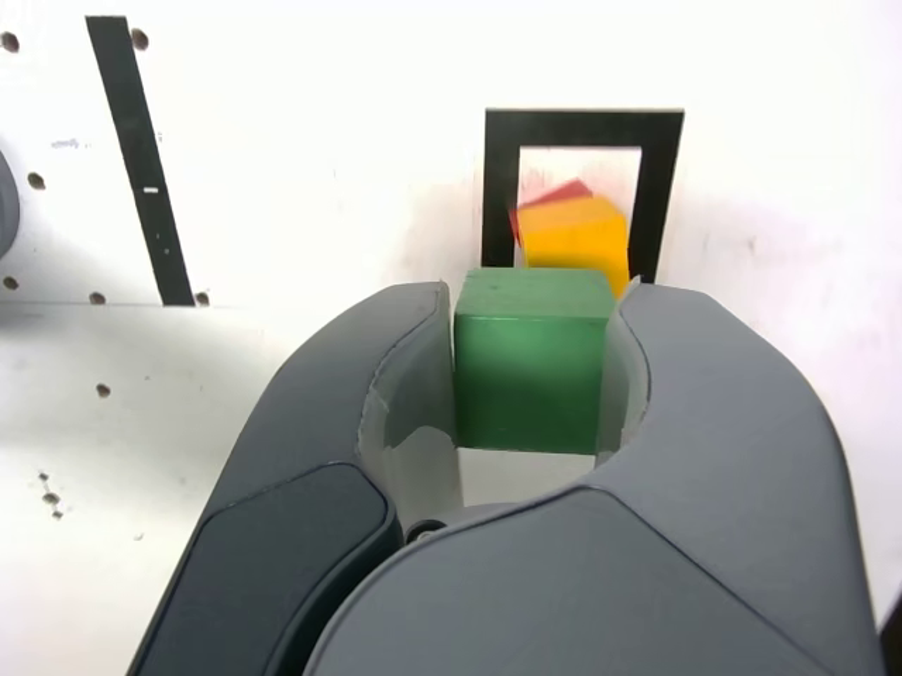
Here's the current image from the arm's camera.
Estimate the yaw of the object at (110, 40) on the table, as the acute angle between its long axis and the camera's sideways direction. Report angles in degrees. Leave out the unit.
89

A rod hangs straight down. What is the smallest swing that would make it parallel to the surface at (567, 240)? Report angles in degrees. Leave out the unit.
81

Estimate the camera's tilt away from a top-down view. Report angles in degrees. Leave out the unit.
27

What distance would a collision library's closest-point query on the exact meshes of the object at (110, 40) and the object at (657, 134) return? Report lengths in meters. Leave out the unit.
0.170

